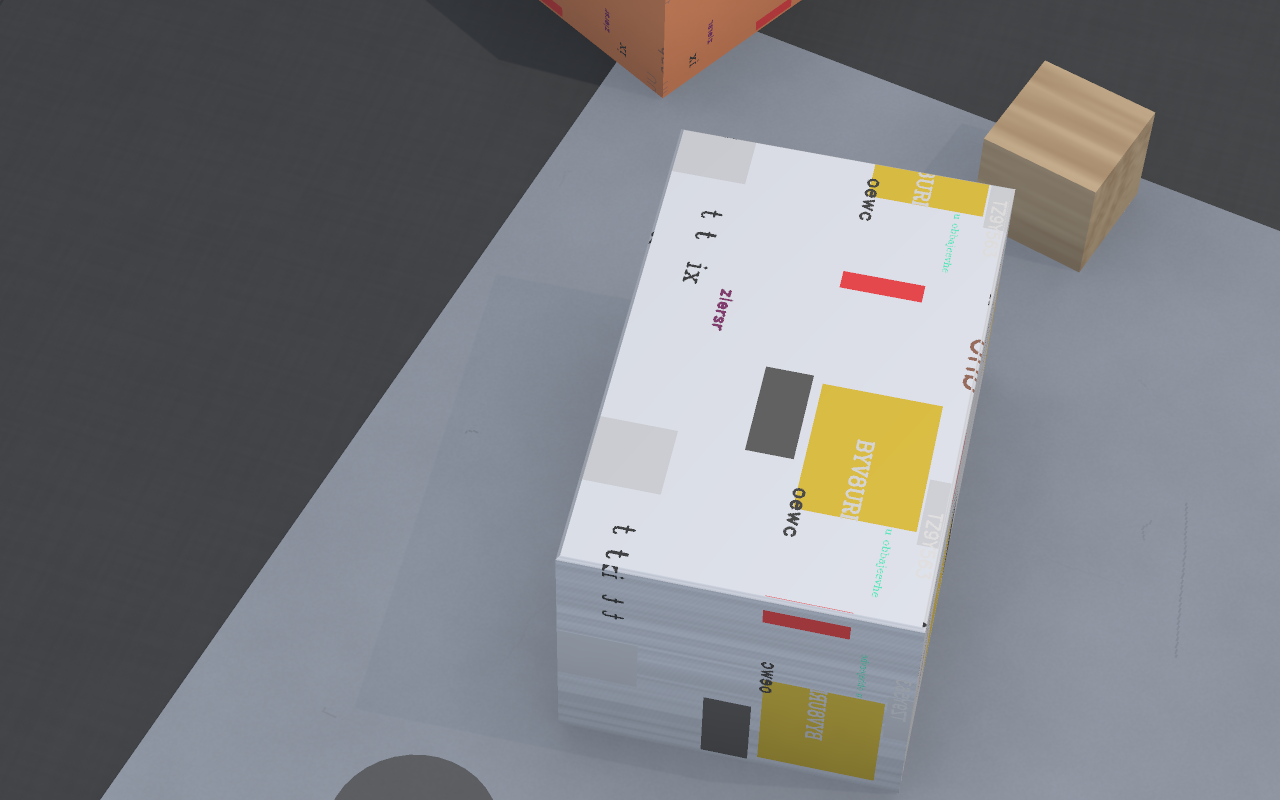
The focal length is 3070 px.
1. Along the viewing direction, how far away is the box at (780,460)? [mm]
roughly 644 millimetres
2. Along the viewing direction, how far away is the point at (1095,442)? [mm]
roughly 731 millimetres
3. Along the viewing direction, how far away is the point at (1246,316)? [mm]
roughly 754 millimetres
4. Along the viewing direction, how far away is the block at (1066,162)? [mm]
roughly 742 millimetres
